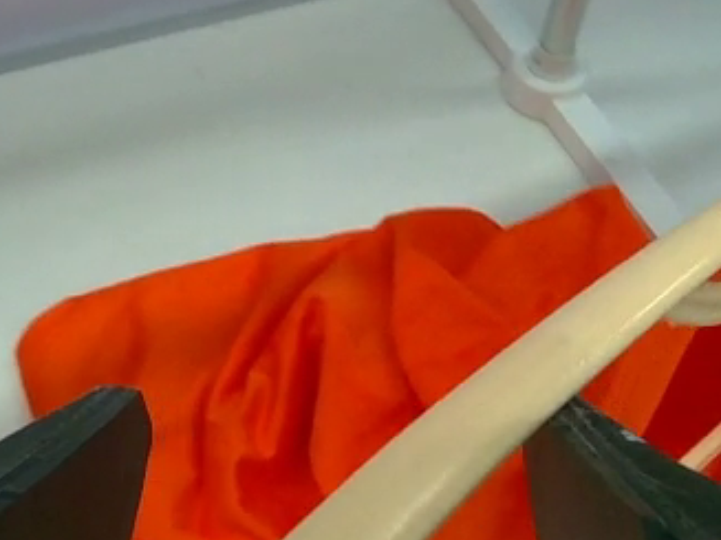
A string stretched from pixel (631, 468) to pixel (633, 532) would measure 0.5 inches.
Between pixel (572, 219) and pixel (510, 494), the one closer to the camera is pixel (510, 494).
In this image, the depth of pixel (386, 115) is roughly 23.5 inches.
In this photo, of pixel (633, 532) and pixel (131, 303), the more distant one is pixel (131, 303).
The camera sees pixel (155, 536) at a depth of 14.8 inches.
